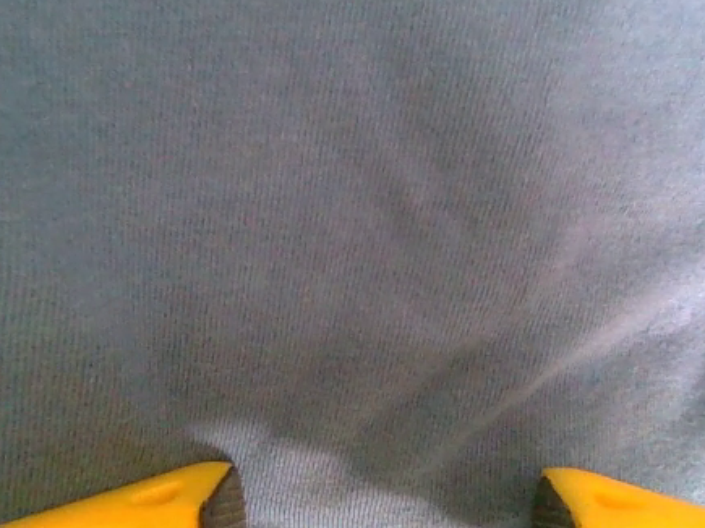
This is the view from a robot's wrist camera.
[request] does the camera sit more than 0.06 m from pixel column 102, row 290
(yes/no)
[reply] yes
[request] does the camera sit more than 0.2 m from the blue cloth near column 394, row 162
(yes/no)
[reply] no
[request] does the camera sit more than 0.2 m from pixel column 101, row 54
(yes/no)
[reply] no
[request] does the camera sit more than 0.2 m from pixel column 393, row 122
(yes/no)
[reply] no
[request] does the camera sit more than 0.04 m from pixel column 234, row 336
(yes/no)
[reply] yes
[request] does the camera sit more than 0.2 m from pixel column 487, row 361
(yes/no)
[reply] no
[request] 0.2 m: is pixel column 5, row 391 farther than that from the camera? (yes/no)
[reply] no
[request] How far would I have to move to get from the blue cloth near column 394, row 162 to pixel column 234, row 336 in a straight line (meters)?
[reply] 0.031 m
